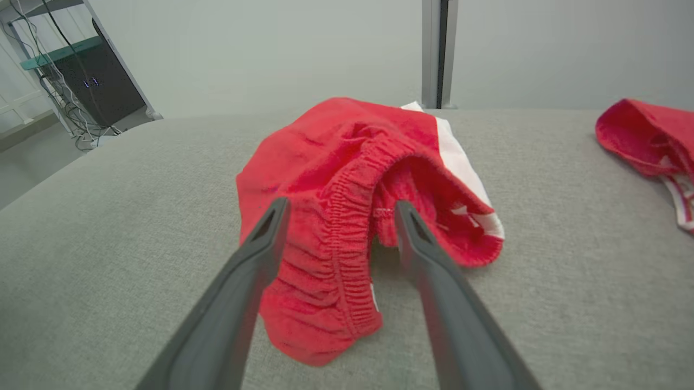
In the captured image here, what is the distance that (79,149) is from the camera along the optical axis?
5.337 ft

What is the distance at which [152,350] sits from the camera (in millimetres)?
165

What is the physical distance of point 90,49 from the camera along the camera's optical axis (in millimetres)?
1592

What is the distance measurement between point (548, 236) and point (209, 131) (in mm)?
458

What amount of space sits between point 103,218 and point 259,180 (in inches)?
9.09

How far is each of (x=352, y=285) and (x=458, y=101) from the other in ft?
1.997

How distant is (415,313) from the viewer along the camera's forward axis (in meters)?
0.153

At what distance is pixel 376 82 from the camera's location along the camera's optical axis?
2.120ft

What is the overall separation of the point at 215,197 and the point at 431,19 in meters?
0.540

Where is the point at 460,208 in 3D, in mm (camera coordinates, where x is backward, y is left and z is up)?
(-162, -71, -10)

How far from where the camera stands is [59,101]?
63.43 inches

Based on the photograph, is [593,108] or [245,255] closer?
[245,255]

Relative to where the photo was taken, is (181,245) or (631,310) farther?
(181,245)

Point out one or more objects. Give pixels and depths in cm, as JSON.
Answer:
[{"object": "elastic waistband", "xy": [347, 243], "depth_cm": 12.1}]

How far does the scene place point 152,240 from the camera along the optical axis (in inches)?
9.43

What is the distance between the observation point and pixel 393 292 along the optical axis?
164 millimetres

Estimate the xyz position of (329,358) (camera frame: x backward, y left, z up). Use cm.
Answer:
(-13.9, 0.8, -8.9)

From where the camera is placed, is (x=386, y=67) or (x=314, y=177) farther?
(x=386, y=67)
